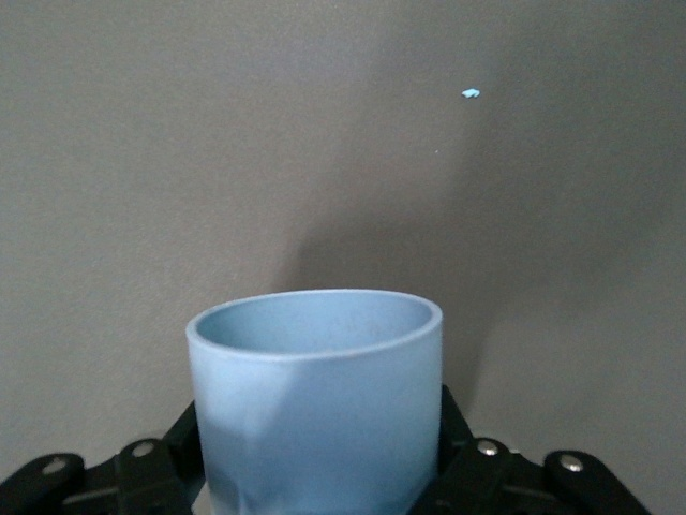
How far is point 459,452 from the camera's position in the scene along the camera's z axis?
0.111m

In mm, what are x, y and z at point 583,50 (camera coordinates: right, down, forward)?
(104, -91, 180)

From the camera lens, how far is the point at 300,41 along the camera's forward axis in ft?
0.580

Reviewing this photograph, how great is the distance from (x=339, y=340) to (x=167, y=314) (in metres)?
0.091

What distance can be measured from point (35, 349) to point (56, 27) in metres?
0.145

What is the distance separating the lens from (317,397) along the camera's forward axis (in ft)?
0.302

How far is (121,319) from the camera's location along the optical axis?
0.195 meters

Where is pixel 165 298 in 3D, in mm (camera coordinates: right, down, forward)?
(-85, 19, 194)

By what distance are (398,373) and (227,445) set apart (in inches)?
1.79

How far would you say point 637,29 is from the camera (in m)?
0.179

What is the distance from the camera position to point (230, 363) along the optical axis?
0.096 meters

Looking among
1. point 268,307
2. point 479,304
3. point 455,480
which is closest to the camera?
point 455,480

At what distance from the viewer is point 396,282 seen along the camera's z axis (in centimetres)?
19.5

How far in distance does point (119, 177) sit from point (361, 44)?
0.122 metres

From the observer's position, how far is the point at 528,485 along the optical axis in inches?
3.99

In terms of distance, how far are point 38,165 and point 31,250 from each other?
0.039 metres

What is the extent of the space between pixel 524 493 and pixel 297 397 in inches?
2.37

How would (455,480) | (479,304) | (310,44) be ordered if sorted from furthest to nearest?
(479,304) → (310,44) → (455,480)

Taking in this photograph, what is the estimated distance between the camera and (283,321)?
0.153m

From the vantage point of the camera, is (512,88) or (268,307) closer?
(268,307)

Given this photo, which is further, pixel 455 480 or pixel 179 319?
pixel 179 319

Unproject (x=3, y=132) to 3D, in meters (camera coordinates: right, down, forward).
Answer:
(-0.150, -0.056, 0.180)

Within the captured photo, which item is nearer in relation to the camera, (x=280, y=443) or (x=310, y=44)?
(x=280, y=443)
